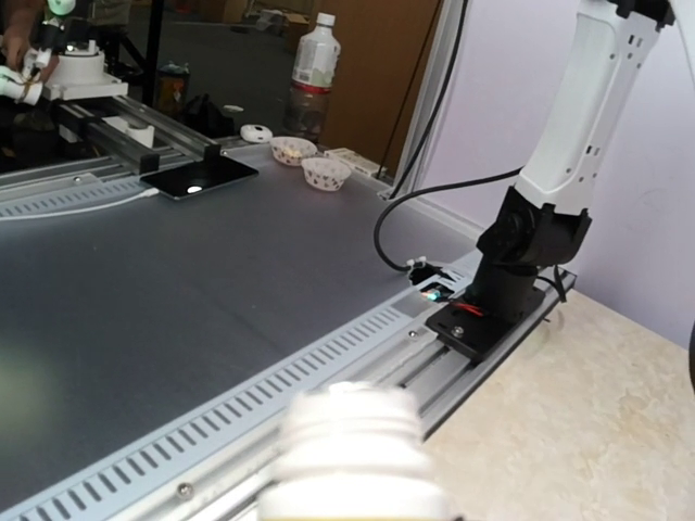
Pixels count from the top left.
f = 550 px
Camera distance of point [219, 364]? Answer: 440 millimeters.
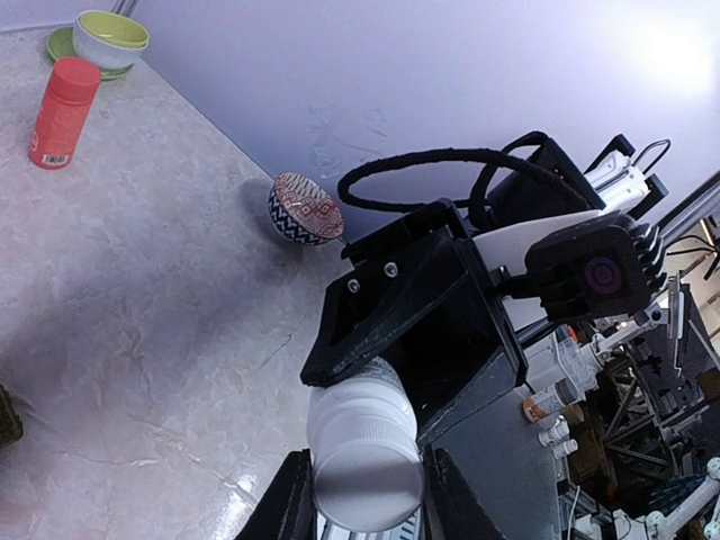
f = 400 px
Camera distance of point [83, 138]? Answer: 368 millimeters.
